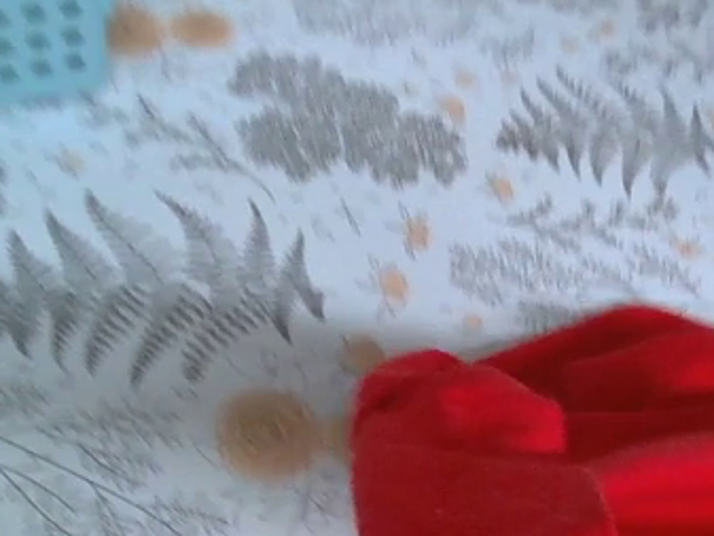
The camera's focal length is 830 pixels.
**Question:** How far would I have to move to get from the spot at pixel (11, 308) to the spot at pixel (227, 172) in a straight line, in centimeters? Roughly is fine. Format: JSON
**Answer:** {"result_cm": 12}

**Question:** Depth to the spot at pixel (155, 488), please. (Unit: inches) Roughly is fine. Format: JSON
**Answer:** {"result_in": 12}

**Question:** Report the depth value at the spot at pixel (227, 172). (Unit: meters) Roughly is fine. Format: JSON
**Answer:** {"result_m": 0.41}

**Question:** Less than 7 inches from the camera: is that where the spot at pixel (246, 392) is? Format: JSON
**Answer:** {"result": false}

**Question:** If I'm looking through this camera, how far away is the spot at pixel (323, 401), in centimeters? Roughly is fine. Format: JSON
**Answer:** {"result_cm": 35}

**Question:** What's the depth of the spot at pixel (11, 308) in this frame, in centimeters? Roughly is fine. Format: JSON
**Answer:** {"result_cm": 35}

